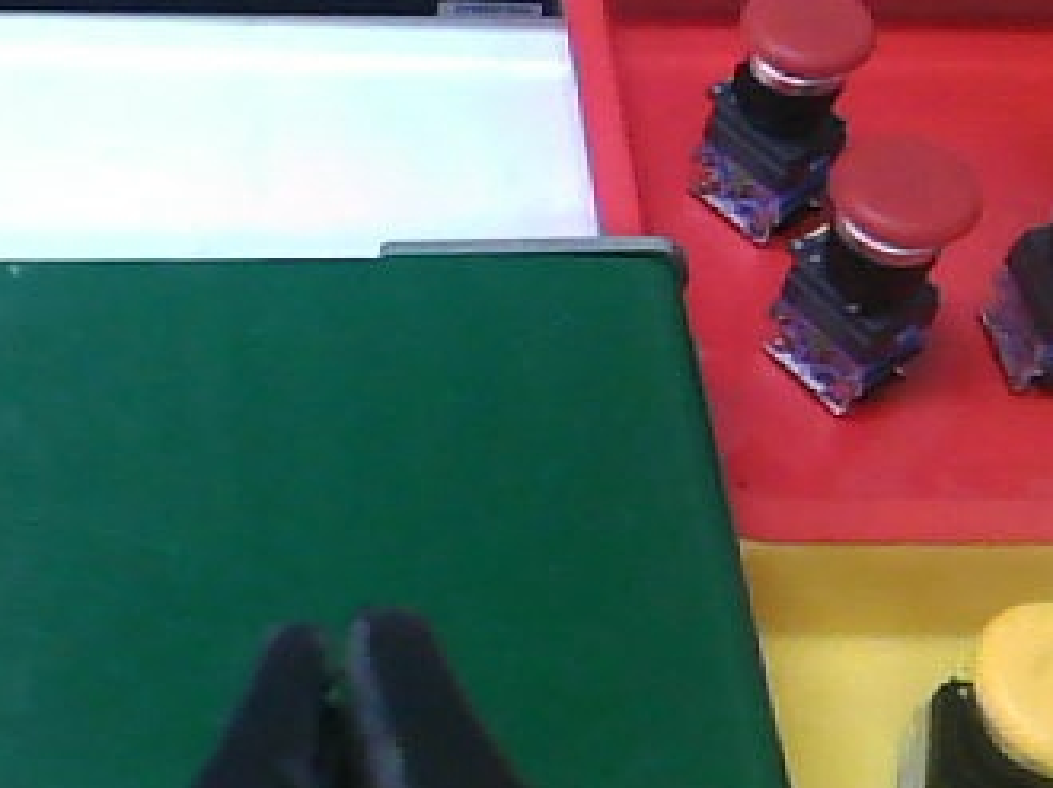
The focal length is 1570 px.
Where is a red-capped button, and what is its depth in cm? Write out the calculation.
Pixel: (808, 30)
Opposite edges: (741, 30), (872, 30)
Size in the image = 872 - 741 = 131 px
True size ≈ 3.5 cm
Distance = focal length · true size / size in the image = 1570 · 3.5 / 131 = 41.9 cm
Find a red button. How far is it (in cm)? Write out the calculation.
Pixel: (907, 199)
Opposite edges: (831, 199), (981, 199)
Size in the image = 981 - 831 = 150 px
True size ≈ 3.7 cm
Distance = focal length · true size / size in the image = 1570 · 3.7 / 150 = 38.7 cm
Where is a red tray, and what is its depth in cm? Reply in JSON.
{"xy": [1029, 33], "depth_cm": 55.6}
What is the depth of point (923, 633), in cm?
40.8
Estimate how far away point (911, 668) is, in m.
0.404
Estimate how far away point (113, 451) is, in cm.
36.2
